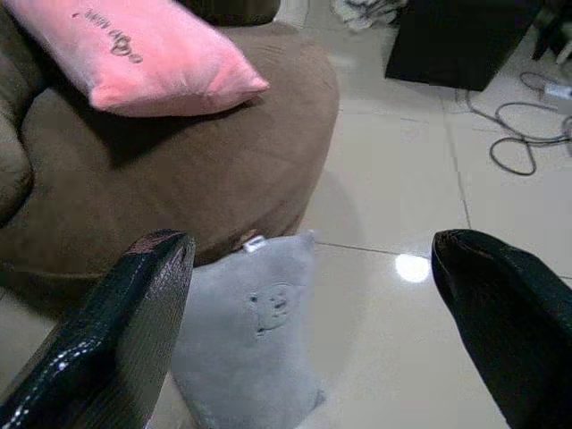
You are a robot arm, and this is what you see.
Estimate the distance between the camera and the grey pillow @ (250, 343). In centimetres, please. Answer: 50.9 cm.
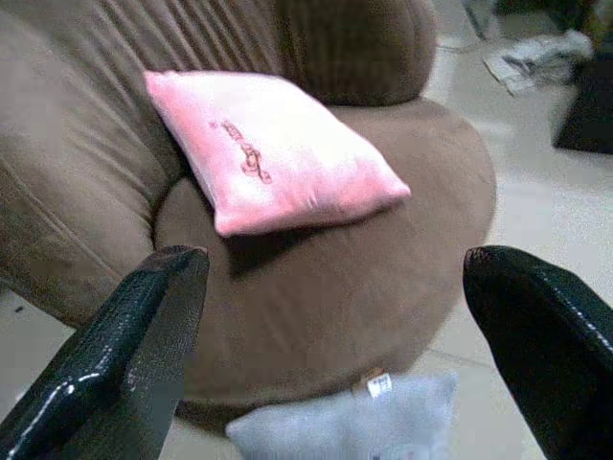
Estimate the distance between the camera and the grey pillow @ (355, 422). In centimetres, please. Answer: 44.3 cm.
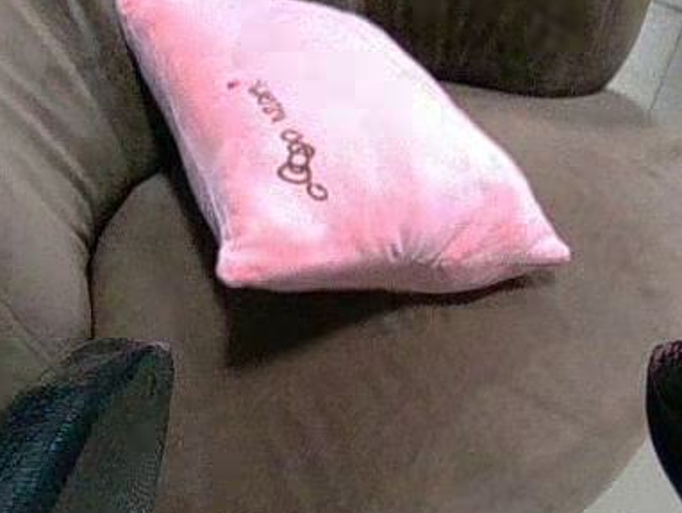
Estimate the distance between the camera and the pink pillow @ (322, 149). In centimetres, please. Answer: 47.6 cm.
